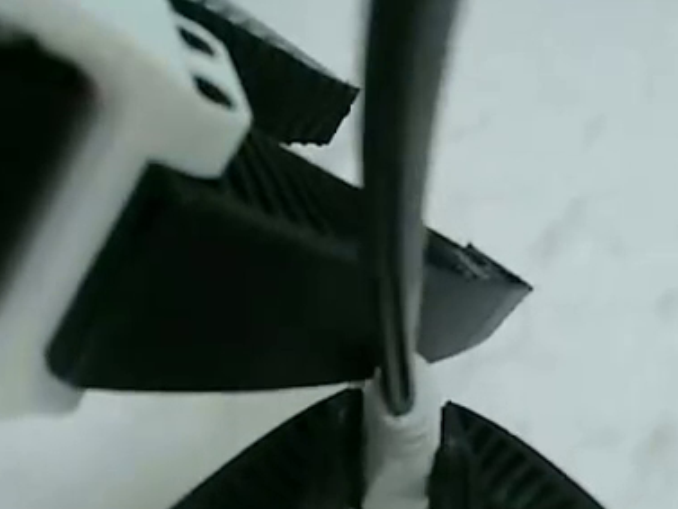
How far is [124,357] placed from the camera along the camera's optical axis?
8.8 cm

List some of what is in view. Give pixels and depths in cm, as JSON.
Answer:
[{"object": "plug", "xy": [396, 459], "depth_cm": 12.1}]

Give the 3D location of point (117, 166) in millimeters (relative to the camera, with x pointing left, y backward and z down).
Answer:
(20, -79, -8)

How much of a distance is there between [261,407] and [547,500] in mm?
130

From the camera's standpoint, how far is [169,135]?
80 millimetres

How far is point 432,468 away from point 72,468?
0.130 m

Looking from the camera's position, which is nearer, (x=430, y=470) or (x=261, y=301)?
(x=261, y=301)

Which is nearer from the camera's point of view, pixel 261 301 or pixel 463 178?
pixel 261 301

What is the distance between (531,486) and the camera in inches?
4.15

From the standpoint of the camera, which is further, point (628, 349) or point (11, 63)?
point (628, 349)

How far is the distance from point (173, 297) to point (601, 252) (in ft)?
0.592

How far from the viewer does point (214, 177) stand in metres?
0.086

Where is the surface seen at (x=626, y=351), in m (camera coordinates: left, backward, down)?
(-0.080, -0.221, 0.027)

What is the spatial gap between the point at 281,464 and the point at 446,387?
0.115 meters

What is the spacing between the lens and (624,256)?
239mm

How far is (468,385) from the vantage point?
0.220 m

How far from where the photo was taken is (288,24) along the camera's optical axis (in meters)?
0.316

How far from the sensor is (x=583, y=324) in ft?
0.745
